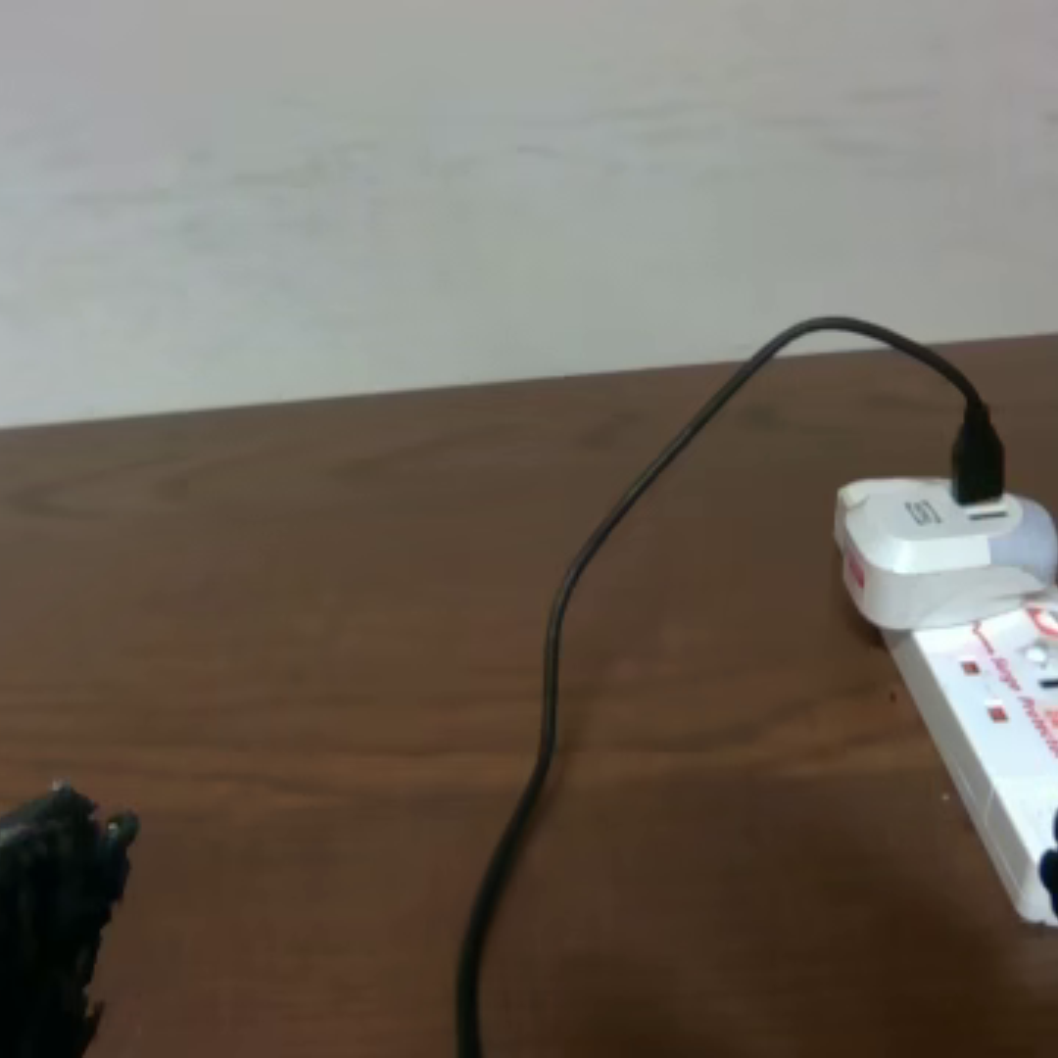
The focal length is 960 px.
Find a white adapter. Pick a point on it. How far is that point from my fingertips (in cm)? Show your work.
Where the fingertips would meet: pixel (553, 875), depth ≈ 9.5 cm
White adapter: pixel (947, 559), depth ≈ 32.4 cm
Ahead = object depth − fingertip depth = 32.4 − 9.5 = 22.9 cm
Right of the fingertips ≈ 13.4 cm
Down from the fingertips ≈ -2.3 cm
Straight-line distance = √(ahead² + right² + down²) = √(22.9² + 13.4² + (-2.3)²) = 26.6 cm
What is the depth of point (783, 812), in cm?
30.5
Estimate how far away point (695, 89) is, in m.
0.532
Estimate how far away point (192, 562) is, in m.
0.471
